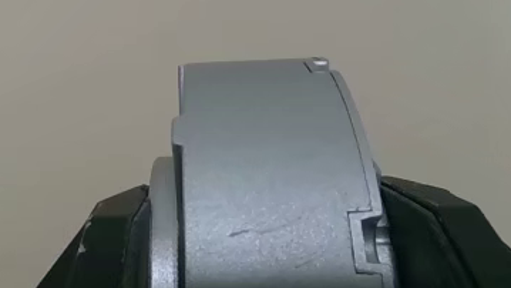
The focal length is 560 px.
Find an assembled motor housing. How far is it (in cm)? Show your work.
Pixel: (272, 247)
Endpoints: (150, 258), (391, 255)
Apparent size = √((391 − 150)² + (258 − 255)²) = 241 px
Physical size ≈ 3.3 cm
Distance from the camera = focal length × physical size ÷ apparent size = 560 × 3.3 ÷ 241 = 7.7 cm
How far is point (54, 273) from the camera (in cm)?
7.1
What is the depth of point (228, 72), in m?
0.104
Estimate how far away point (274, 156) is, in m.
0.089
